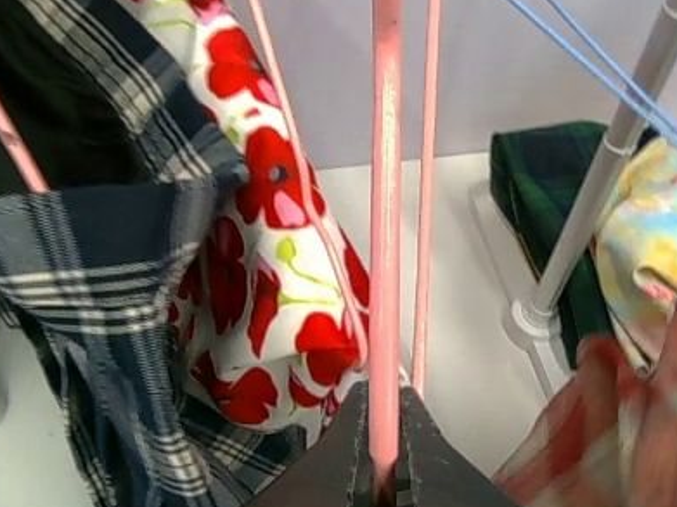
Query: Measure how far the spot at 638,227 and the spot at 156,218 are from each other. I need it in centimetres.
Result: About 42.9 centimetres
Query: From the camera, how far is the spot at 541,301? I need it in centimetres.
Result: About 61.9 centimetres
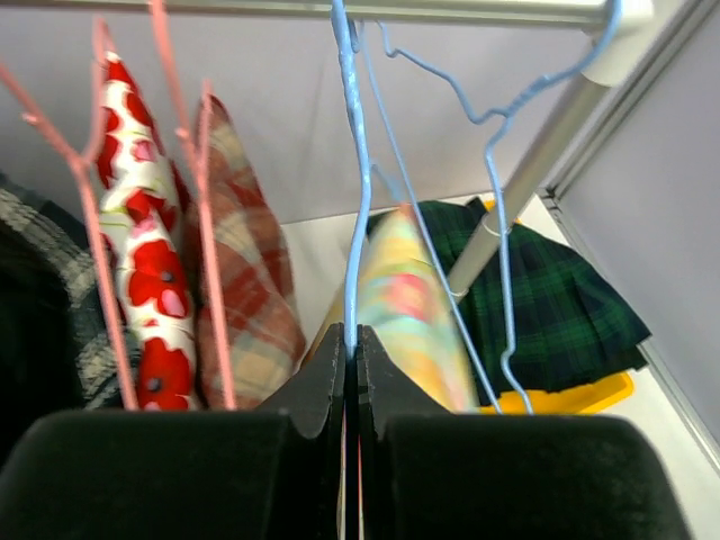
Query: Measure how far the spot at 12,127 and the spot at 673,260 are from each other. I need it in centimetres.
Result: About 93.8 centimetres
Query: From the camera, how far is the spot at 51,340? I need it in centimetres.
Result: About 36.1 centimetres
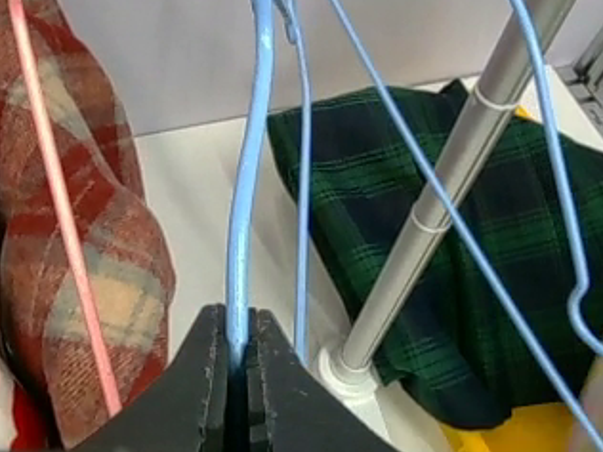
Query: Measure how far the spot at 432,145 and the red-brown plaid skirt @ 126,285 are from each other. I need it in centimetres.
Result: About 38.1 centimetres
Query: From the camera, how far is the red-brown plaid skirt @ 126,285? I need it in centimetres.
Result: About 30.9 centimetres
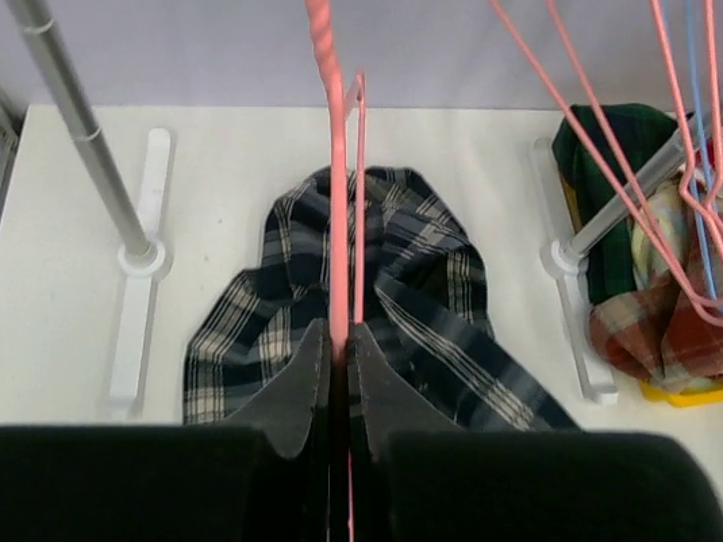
Query: Measure how far the spot at 658,406 and the spot at 483,423 are from each other. I need it in centimetres.
Result: About 29.0 centimetres
Query: From the camera, how far is the spot at 276,38? I need it in centimetres.
Result: About 62.6 centimetres
